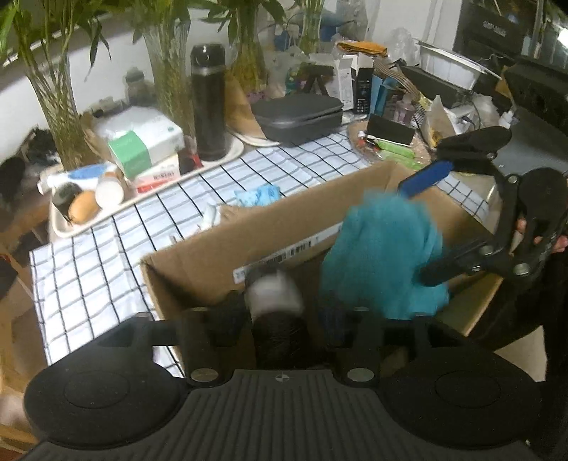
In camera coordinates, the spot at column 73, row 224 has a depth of 371 mm.
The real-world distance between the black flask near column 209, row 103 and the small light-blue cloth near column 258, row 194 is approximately 201 mm.
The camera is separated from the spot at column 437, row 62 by 566 mm.
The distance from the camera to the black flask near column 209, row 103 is 430 mm.
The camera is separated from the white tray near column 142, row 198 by 426 mm.
